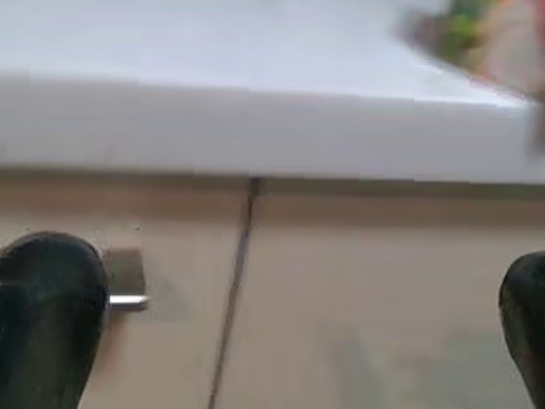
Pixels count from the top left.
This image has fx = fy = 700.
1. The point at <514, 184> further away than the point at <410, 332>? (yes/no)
No.
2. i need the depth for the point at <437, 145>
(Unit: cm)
24
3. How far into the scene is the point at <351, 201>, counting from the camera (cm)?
26
